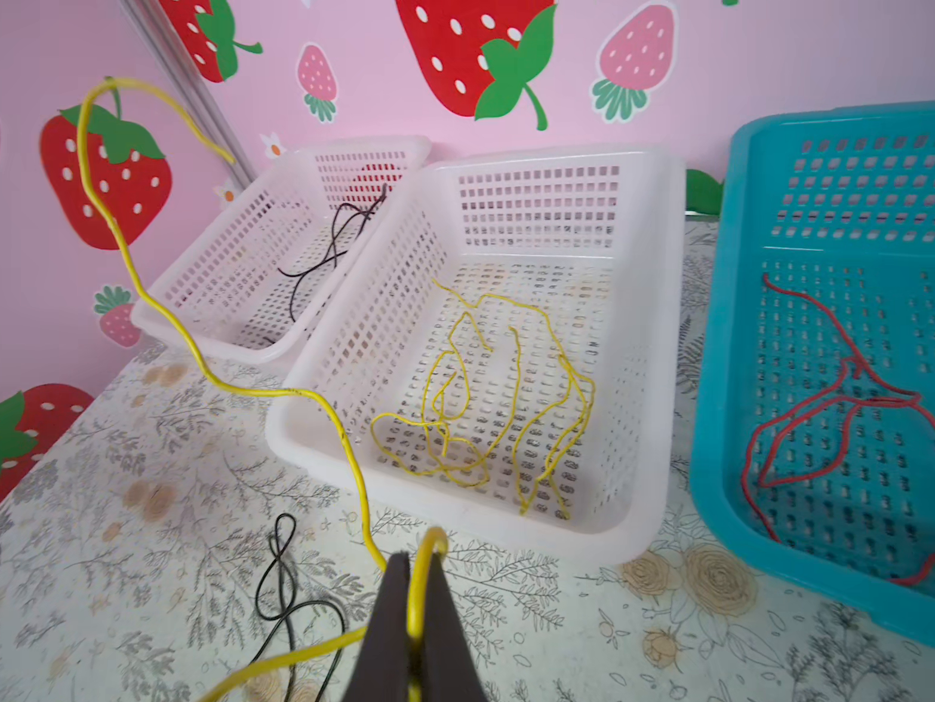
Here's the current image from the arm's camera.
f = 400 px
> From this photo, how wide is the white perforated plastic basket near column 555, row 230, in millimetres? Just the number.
261
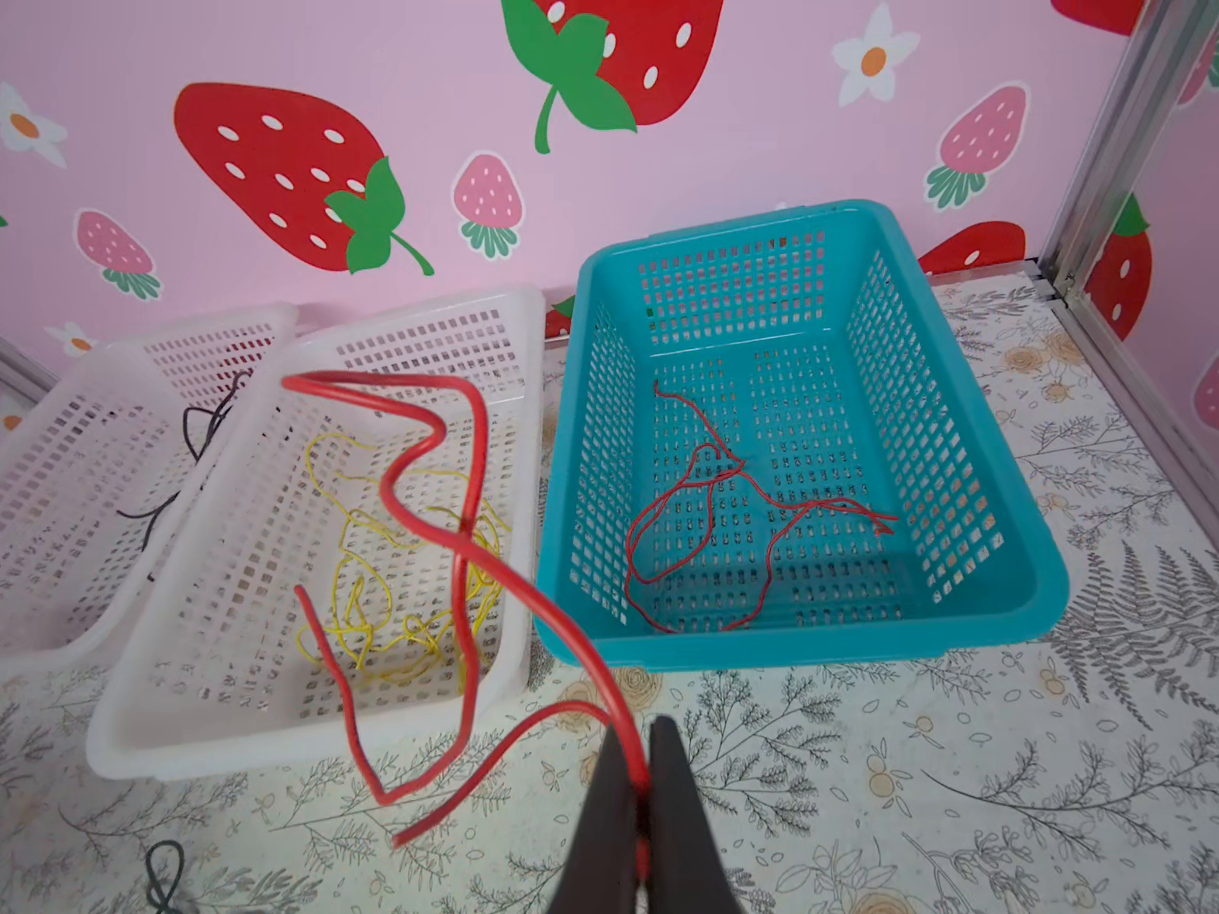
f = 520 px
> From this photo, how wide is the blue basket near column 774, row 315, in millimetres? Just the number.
260
